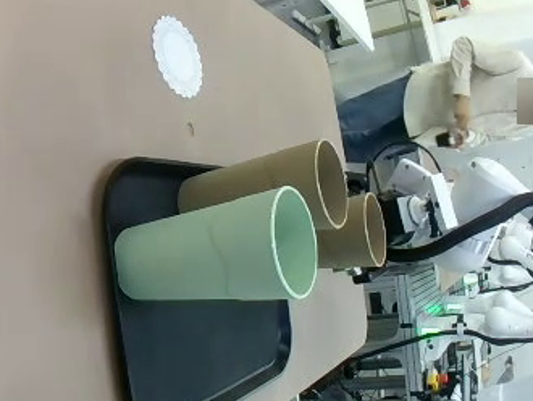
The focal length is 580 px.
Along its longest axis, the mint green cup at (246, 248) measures 17 centimetres.
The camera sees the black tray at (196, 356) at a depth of 59 centimetres.
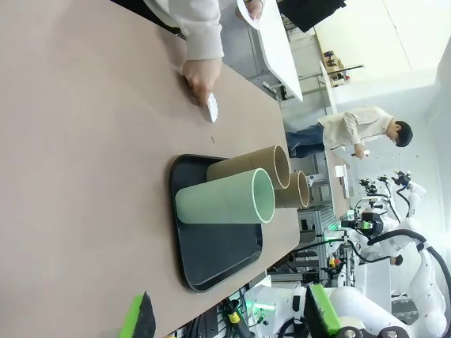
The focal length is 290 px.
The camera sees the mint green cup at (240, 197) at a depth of 42 centimetres.
